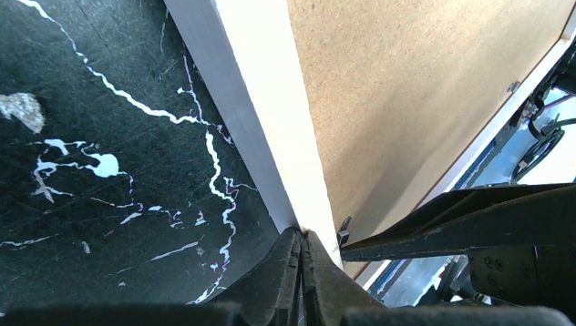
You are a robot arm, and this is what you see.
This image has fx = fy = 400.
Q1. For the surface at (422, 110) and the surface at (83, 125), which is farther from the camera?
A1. the surface at (422, 110)

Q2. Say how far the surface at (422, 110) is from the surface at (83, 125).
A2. 6.6 inches

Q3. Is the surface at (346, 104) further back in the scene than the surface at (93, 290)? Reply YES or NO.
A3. YES

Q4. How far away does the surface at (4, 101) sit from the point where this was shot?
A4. 2.8 inches

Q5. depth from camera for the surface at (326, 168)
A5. 6.3 inches

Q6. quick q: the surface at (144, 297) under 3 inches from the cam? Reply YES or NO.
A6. NO

